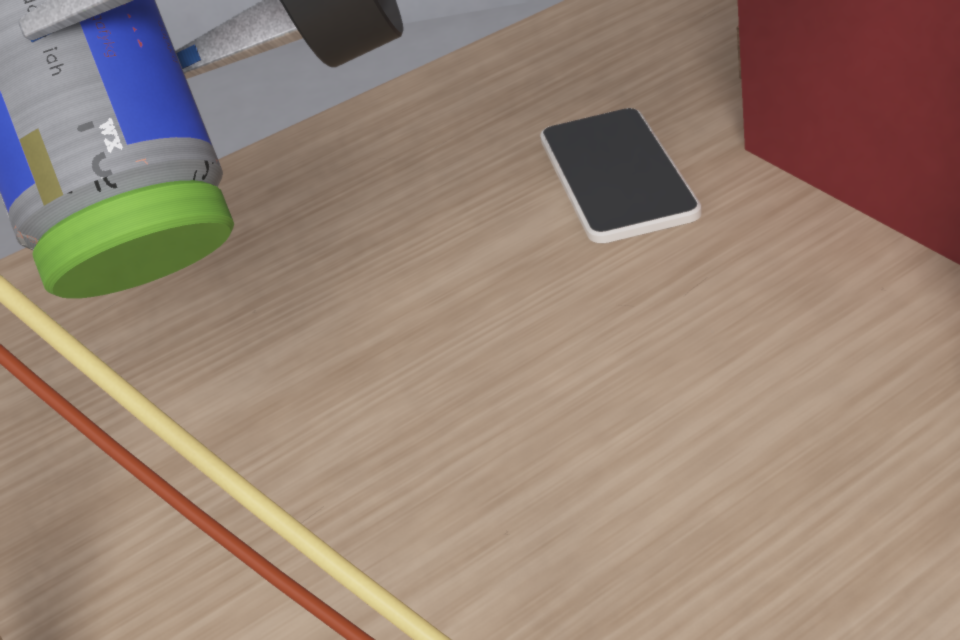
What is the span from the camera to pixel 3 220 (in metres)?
2.554

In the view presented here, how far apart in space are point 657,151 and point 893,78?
0.179 m

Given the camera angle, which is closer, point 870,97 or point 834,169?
point 870,97

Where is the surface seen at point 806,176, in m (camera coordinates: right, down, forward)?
(0.194, -0.085, 0.789)

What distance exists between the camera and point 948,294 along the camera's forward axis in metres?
0.686

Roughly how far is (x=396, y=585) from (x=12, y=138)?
26.7 centimetres

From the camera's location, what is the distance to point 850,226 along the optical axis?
748 millimetres

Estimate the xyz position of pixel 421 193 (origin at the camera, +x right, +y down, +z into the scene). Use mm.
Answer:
(-38, -81, 854)

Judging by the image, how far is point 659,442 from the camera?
631mm

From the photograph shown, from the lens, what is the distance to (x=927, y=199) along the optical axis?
2.310 feet

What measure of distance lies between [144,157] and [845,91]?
44.2 cm

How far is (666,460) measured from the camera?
621 millimetres

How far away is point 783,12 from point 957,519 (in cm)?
31.4

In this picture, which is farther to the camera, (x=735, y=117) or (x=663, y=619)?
(x=735, y=117)

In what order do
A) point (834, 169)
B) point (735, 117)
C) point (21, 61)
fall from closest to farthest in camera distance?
point (21, 61) → point (834, 169) → point (735, 117)

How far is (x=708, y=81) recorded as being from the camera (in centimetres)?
91.3

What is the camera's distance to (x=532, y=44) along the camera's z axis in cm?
100.5
